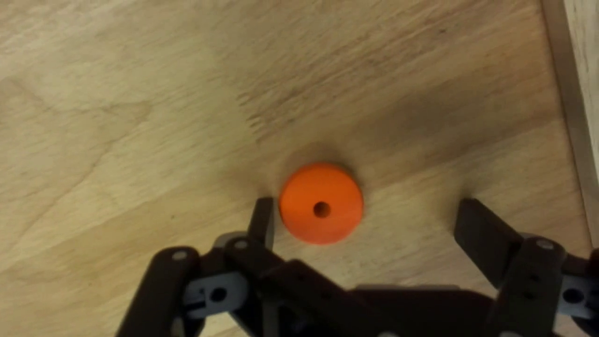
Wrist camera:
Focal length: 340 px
What depth would a depth sensor at the camera report for the spot at pixel (61,226)? Answer: 15.9cm
Estimate depth: the spot at pixel (0,93). Answer: 14.3cm
From where the camera sits, does the spot at pixel (308,252) lie nearer than the spot at pixel (128,26)? Answer: nope
How much deeper does the spot at pixel (75,321) sit in the image than the spot at pixel (367,319)? Answer: 9.9cm
how far between the spot at pixel (367,319) and the spot at pixel (308,252) Answer: 9.1cm
Let me know the depth of the spot at pixel (158,103). Answer: 14.4cm
